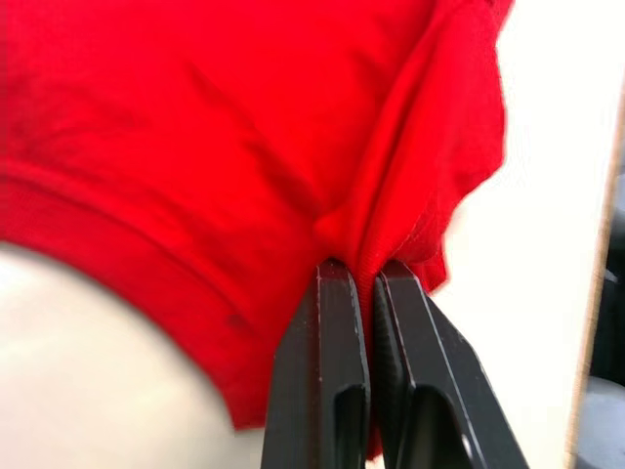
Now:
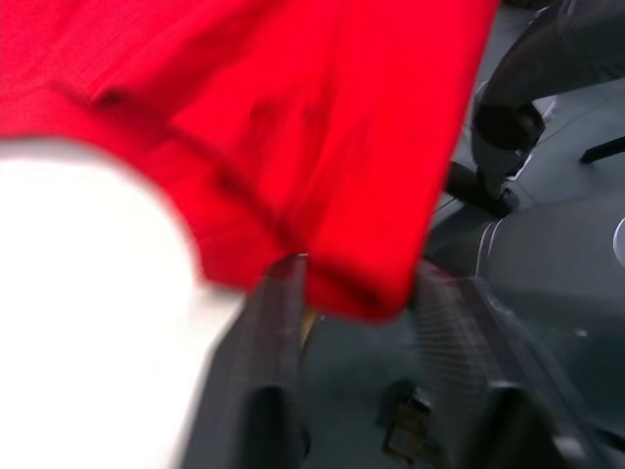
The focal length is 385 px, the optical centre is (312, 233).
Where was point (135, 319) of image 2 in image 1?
out of view
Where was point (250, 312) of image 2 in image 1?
on the gripper
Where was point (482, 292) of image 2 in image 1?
on the gripper
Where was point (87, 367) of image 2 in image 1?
out of view
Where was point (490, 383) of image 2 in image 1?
on the gripper
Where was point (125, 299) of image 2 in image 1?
out of view
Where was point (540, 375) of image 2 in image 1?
on the gripper
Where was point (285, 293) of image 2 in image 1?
on the gripper
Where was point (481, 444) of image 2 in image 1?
on the gripper
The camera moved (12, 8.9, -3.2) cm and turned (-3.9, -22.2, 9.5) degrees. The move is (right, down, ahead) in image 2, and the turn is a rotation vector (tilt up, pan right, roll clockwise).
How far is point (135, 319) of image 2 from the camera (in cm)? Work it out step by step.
Same point in image 1: out of view, so can't triangulate
Depth by eye ≈ 11.8 cm
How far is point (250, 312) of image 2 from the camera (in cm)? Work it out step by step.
Same point in image 1: it moves with the camera, so can't triangulate
Depth by eye ≈ 7.4 cm
